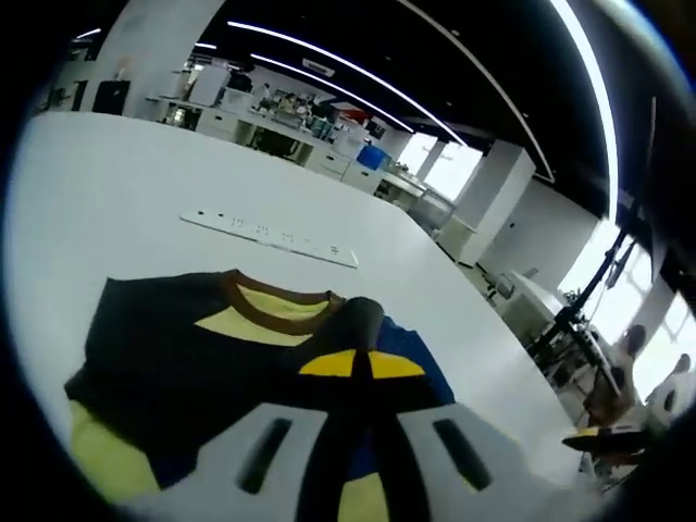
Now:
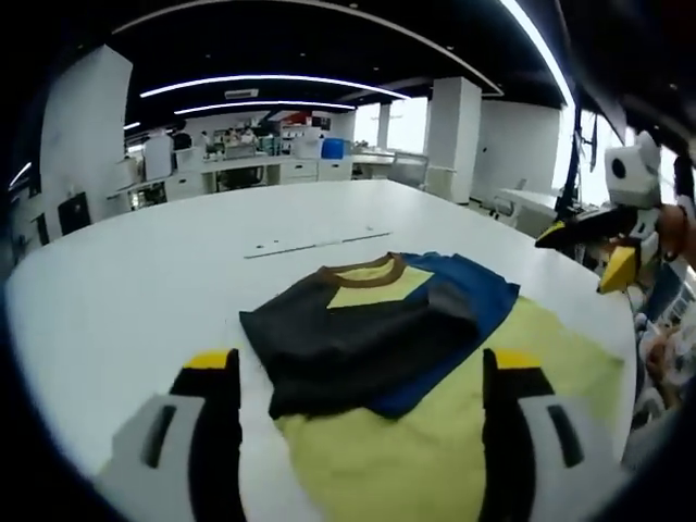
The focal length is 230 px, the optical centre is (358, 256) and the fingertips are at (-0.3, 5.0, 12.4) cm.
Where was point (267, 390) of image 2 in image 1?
[79, 367]
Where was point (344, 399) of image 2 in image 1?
[125, 433]
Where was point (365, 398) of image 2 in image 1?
[148, 450]
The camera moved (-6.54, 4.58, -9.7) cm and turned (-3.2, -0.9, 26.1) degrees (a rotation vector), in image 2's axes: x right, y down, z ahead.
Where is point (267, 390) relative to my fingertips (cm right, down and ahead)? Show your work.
Match in image 1: (79, 367)
Lens distortion: too large to triangulate
Depth by eye ≈ 15.9 cm
Right of the camera ≈ -7.7 cm
Down from the camera ≈ 11.3 cm
Offset = (right, down, depth) - fingertips = (-7.7, 11.3, 15.9) - (-0.3, 5.0, 12.4) = (-7.4, 6.3, 3.5) cm
Between the fingers? no
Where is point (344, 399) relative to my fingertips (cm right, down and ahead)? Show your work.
Match in image 1: (125, 433)
Lens distortion: too large to triangulate
Depth by eye ≈ 15.1 cm
Right of the camera ≈ -1.1 cm
Down from the camera ≈ 10.9 cm
Offset = (right, down, depth) - fingertips = (-1.1, 10.9, 15.1) - (-0.3, 5.0, 12.4) = (-0.8, 5.9, 2.7) cm
Between the fingers? no
